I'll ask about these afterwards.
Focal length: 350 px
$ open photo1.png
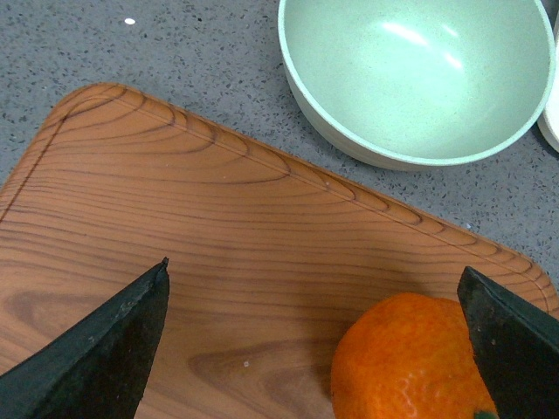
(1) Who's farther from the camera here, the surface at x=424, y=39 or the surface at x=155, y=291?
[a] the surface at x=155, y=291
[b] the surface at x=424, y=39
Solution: b
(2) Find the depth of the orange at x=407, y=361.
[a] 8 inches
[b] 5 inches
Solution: b
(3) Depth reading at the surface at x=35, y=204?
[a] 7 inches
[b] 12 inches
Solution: a
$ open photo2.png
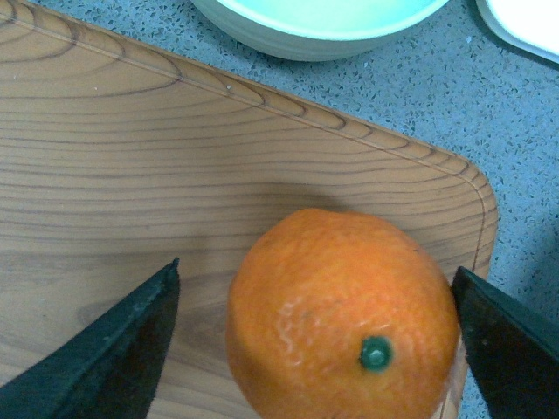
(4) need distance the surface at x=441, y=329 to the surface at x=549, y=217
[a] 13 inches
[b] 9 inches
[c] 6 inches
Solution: c
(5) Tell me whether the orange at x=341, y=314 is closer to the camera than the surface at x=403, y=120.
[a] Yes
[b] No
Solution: a
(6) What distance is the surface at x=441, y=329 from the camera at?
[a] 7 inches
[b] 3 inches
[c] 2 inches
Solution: b
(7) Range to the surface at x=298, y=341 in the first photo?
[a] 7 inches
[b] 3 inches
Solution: a
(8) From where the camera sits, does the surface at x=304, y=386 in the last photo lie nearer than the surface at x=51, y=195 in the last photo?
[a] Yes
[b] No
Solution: a
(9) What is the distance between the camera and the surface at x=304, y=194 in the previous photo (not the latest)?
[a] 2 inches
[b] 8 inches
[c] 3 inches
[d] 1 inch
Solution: b
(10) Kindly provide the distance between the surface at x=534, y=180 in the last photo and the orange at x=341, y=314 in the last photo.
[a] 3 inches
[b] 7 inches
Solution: b
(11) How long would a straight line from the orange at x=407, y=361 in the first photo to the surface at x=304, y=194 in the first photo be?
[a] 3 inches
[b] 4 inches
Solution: b
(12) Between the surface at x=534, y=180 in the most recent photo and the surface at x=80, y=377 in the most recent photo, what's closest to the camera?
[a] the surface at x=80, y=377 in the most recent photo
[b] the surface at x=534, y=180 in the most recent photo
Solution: a
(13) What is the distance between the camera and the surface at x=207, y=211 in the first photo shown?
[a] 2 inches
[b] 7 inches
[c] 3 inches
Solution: b
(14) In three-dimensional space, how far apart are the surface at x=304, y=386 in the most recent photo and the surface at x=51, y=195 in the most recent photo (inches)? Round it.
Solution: 5 inches.
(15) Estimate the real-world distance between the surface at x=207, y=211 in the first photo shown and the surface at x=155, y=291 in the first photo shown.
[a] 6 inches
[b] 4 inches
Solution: b
